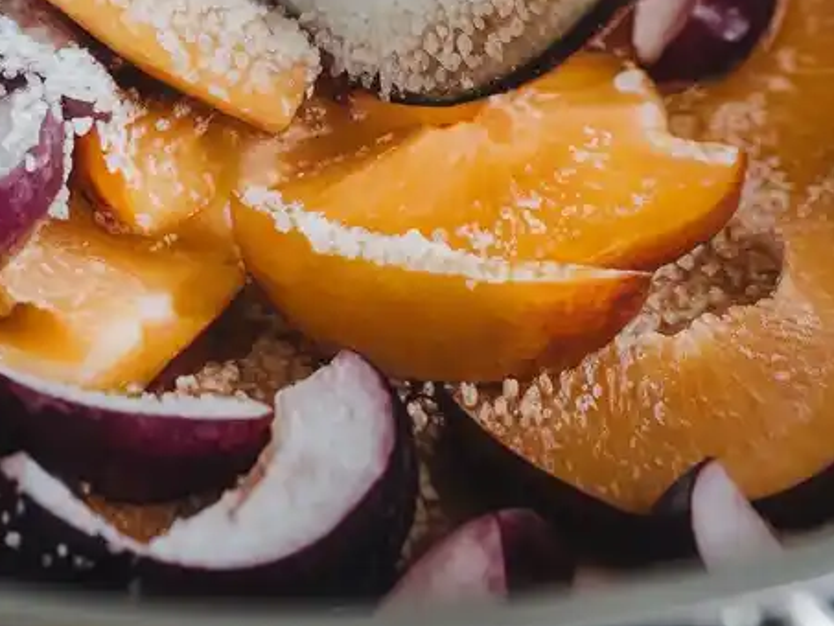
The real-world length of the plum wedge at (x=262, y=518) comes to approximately 1.7 inches.
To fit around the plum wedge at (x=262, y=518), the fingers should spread 0.8 inches.
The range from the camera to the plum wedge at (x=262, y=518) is 13.1 inches.
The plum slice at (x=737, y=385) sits 14.0 inches from the camera.
